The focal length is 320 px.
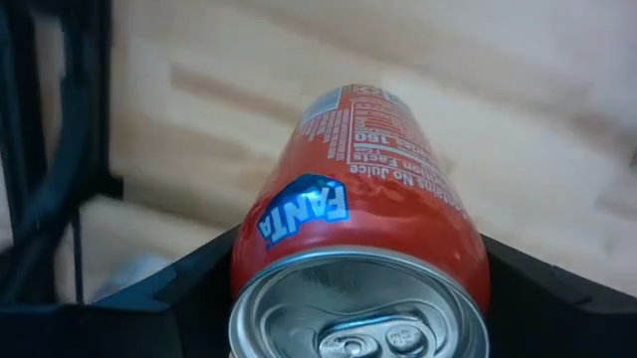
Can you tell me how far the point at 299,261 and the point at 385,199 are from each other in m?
0.021

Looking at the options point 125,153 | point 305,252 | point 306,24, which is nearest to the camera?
point 305,252

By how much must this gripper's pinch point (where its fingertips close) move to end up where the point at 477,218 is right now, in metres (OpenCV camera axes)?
(0.129, 0.013, 0.178)

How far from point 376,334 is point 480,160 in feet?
0.762

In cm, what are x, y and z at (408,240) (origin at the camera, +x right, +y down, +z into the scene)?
(1.6, 1.1, 6.0)

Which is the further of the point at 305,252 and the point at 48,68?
the point at 48,68

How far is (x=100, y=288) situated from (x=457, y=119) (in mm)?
336

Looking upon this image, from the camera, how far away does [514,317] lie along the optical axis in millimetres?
73

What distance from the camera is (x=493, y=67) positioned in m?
0.229

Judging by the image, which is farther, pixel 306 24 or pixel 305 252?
pixel 306 24

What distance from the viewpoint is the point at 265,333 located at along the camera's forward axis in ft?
0.233

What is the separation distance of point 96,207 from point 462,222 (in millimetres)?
270

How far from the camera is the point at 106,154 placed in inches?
10.72

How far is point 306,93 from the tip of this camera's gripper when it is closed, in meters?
0.161

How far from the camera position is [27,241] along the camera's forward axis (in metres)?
0.226

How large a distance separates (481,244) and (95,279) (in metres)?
0.320

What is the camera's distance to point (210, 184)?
0.284 meters

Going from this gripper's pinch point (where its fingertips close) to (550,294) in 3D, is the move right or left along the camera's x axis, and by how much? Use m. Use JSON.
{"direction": "right", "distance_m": 0.035}

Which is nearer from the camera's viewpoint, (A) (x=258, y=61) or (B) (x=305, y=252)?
(B) (x=305, y=252)

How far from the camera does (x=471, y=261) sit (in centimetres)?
6.7

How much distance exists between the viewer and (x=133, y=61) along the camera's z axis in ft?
0.784

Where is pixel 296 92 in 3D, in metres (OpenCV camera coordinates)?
(-0.019, -0.068, 0.244)

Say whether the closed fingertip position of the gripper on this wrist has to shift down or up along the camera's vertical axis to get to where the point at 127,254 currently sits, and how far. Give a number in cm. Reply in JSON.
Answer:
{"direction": "down", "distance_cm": 4.0}

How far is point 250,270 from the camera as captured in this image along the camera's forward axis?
0.067m

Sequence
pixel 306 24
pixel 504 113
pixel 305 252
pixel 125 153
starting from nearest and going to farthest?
pixel 305 252 → pixel 306 24 → pixel 504 113 → pixel 125 153

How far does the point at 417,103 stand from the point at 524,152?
98mm

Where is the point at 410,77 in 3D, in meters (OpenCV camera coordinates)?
(0.065, -0.077, 0.235)
